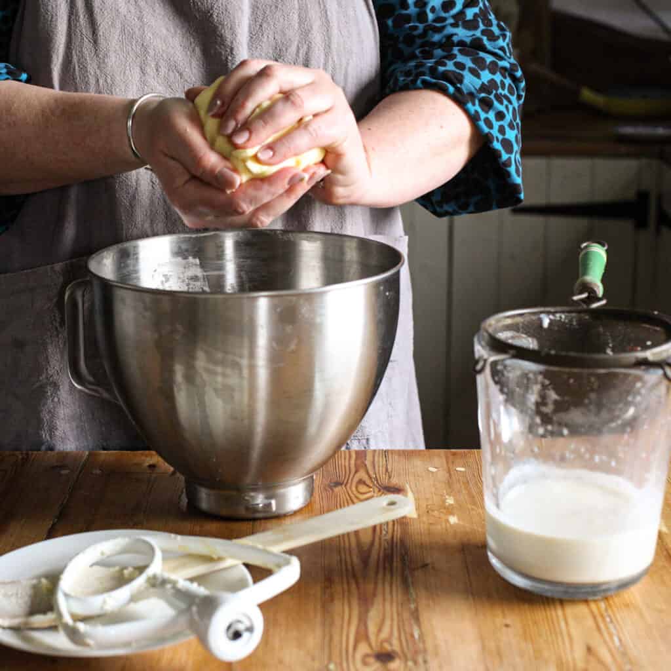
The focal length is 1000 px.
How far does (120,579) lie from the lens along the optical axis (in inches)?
26.5

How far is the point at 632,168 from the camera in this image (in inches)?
90.5

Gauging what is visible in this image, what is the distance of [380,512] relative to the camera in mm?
788

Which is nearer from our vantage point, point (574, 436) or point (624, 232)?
point (574, 436)

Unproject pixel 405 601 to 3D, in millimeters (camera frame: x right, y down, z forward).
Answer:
(49, 187, 702)

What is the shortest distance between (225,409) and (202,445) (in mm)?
44

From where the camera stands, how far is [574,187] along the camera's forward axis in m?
2.32

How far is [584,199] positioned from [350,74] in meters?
1.38

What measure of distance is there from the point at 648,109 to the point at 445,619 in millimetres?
2077

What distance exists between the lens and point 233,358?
73cm

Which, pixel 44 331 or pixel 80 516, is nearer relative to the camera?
pixel 80 516

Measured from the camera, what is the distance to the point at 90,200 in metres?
1.02

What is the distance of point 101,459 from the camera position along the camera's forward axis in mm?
940

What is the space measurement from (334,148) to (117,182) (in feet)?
0.87

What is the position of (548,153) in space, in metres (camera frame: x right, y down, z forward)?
(0.48, -0.41, 2.27)

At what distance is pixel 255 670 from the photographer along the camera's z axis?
24.6 inches

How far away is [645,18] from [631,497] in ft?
7.87

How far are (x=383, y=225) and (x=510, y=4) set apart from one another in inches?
68.8

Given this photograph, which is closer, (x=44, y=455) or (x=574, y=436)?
(x=574, y=436)

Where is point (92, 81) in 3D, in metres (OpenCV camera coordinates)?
(-0.24, -0.25, 0.99)

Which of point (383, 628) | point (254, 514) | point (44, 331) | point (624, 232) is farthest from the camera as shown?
point (624, 232)

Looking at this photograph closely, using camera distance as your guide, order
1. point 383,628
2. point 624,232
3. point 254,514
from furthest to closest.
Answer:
point 624,232
point 254,514
point 383,628

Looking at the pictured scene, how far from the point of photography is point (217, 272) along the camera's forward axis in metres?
0.94
